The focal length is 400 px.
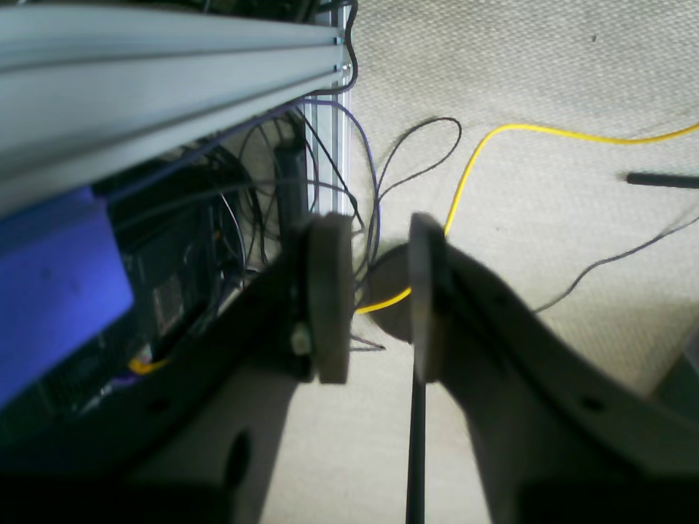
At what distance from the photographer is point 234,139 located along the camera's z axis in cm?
66.5

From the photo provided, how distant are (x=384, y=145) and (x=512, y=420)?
0.60 meters

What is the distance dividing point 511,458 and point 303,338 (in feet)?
0.16

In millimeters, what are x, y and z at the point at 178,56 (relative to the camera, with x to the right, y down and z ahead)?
(-83, -100, 200)

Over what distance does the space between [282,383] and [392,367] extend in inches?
32.12

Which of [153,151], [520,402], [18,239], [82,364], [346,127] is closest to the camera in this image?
[520,402]

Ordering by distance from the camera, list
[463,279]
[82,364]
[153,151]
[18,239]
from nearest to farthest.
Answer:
[463,279]
[18,239]
[153,151]
[82,364]

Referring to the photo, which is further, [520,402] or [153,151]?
[153,151]

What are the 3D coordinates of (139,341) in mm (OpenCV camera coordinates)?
(-272, 104, 540)

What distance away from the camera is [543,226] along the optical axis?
2.137 feet

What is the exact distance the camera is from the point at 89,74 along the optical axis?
15.3 cm

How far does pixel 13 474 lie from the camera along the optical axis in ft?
0.15

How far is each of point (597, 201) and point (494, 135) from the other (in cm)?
20.5

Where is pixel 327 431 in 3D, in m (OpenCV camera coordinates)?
(-0.054, 0.432, 1.019)

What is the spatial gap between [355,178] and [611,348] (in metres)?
0.60

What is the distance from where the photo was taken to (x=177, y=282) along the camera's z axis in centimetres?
58.8

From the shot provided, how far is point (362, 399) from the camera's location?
3.078 feet

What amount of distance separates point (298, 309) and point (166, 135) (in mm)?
151

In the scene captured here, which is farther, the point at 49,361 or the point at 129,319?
the point at 129,319

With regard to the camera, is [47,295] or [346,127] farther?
[346,127]

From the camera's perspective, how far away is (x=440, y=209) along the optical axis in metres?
0.67

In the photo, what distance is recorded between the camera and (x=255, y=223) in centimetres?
72.3

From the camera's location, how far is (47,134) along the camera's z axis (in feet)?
0.46
